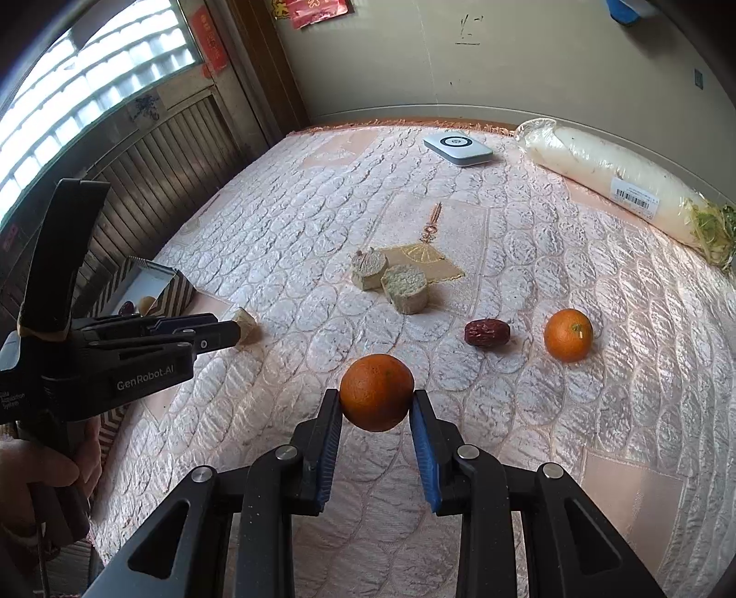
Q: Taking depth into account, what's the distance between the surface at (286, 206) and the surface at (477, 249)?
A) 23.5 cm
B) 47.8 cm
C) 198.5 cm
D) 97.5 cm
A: A
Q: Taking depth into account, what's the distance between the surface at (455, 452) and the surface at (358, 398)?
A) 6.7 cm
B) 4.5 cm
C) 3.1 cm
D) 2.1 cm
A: B
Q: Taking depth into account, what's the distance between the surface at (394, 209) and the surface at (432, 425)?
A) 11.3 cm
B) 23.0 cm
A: B
